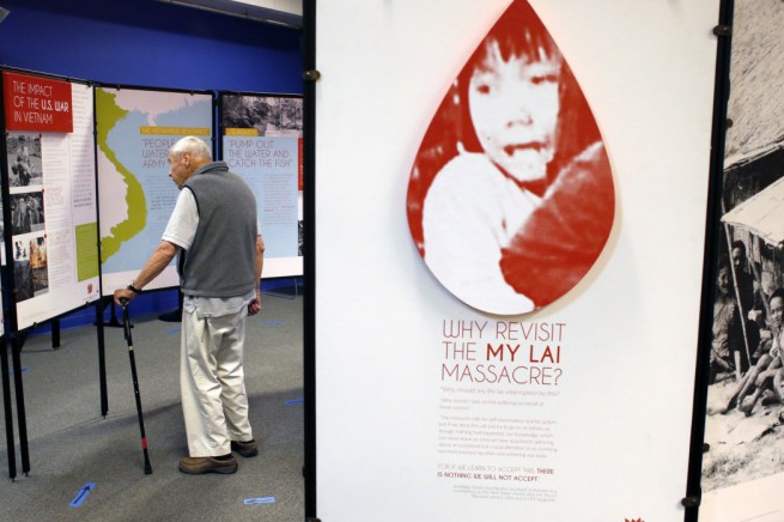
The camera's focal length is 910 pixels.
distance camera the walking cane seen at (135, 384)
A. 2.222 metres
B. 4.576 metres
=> B
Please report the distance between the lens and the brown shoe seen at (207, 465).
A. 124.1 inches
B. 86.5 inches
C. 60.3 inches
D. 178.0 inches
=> D
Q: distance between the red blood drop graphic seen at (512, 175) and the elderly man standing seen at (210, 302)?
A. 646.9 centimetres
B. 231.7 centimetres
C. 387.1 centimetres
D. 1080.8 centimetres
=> B
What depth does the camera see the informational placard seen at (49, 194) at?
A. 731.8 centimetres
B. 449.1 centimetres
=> B
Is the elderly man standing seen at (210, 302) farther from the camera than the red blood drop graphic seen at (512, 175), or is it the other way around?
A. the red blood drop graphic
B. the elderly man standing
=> B
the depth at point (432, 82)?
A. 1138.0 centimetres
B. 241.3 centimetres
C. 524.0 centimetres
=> B
